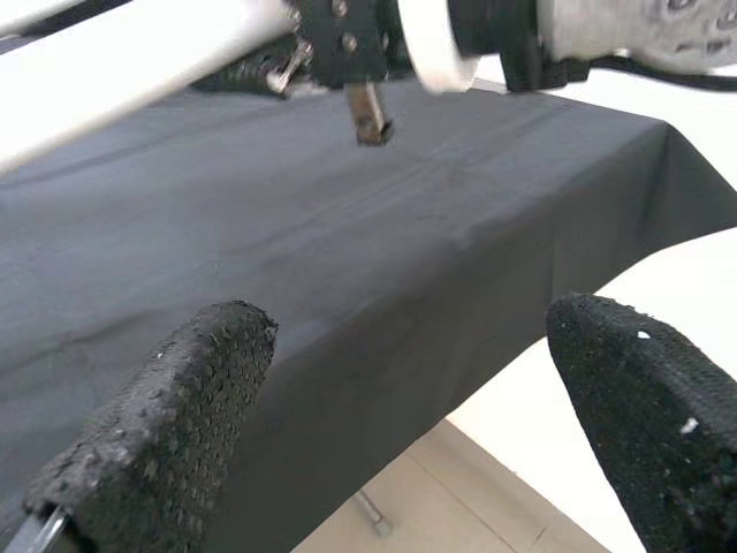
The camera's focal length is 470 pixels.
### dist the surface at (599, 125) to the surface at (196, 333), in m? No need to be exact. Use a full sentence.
The distance from the surface at (599, 125) to the surface at (196, 333) is 0.42 m.

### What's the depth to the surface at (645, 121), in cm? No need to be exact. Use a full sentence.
Relative to the camera, the surface at (645, 121) sits at a depth of 40 cm.

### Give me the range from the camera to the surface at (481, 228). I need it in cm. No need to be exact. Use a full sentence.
In this image, the depth of the surface at (481, 228) is roughly 30 cm.

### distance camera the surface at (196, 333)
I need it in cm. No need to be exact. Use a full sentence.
The estimated depth of the surface at (196, 333) from the camera is 8 cm.

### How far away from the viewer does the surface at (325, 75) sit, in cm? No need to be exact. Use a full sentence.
The surface at (325, 75) has a depth from the camera of 16 cm.

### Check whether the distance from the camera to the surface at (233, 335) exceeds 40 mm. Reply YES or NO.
YES

